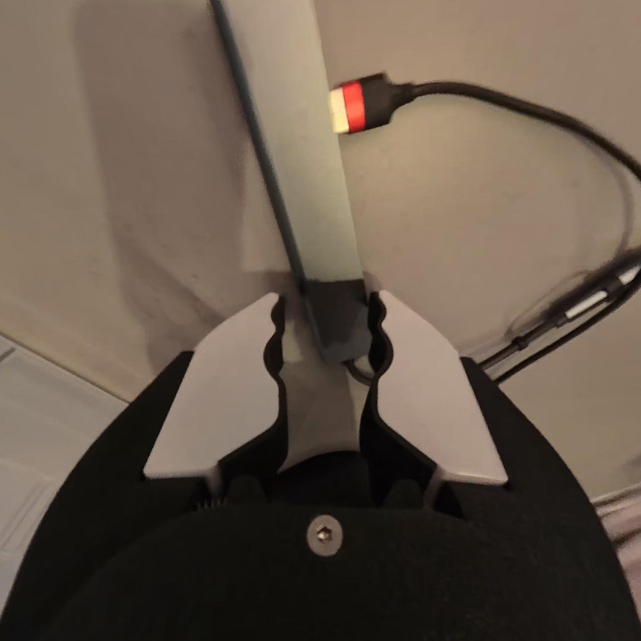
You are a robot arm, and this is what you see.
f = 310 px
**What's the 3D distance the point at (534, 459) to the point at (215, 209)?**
roughly 12.8 cm

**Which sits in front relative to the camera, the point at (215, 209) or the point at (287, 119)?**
the point at (287, 119)

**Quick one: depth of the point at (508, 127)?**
roughly 11.3 cm

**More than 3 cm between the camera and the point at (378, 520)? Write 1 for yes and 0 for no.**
1

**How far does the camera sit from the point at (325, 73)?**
roughly 9.6 cm

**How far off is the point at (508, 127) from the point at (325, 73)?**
roughly 7.0 cm

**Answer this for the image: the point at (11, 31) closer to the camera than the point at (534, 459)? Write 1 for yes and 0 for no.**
0

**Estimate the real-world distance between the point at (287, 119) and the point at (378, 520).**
roughly 11.3 cm

